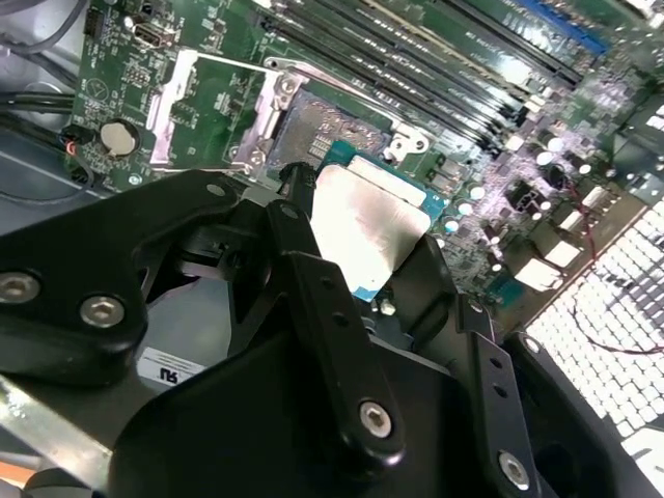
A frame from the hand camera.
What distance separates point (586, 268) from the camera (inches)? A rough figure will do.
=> About 9 in
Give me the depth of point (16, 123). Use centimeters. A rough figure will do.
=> About 26 cm
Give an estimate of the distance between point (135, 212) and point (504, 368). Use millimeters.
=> About 90 mm
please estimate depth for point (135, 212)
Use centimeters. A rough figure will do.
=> About 9 cm
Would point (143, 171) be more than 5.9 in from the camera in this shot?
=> Yes
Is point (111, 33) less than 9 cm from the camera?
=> No
